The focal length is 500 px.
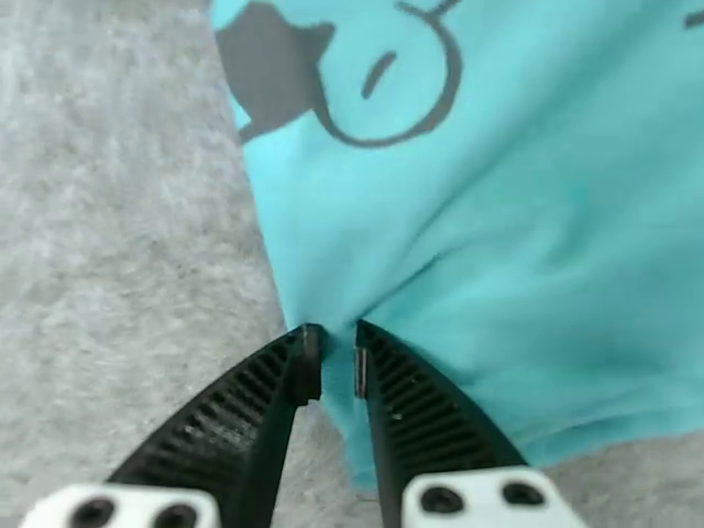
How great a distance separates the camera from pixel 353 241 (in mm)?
111

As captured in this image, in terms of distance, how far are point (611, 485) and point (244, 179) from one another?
13.4 cm

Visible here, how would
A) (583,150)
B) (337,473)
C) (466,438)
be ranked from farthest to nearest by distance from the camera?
(337,473) → (583,150) → (466,438)

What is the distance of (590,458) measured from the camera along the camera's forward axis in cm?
14.2

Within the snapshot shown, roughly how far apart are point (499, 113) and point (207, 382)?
0.305ft

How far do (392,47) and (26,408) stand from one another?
12.2 centimetres

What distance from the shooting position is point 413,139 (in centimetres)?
10.6

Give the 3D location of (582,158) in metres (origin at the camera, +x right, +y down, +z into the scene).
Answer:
(0.052, -0.022, 0.109)

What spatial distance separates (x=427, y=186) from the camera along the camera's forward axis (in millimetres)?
107

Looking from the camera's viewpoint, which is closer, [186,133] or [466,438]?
[466,438]

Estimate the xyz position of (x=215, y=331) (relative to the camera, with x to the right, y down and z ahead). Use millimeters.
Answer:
(-31, 18, 122)

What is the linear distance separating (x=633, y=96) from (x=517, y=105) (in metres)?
0.025

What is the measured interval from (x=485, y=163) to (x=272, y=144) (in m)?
0.046

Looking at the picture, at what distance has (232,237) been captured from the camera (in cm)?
11.6

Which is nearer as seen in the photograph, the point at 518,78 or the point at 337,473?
the point at 518,78

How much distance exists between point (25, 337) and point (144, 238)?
39mm

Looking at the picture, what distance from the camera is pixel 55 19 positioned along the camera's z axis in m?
0.101

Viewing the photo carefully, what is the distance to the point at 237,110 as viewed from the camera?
10.6 cm

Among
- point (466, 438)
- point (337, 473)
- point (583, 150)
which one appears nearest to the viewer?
point (466, 438)

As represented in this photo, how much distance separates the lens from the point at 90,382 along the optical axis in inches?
4.90

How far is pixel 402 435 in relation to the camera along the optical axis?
8.9cm

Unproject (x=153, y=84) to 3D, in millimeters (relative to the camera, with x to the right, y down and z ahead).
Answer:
(-39, -37, 106)
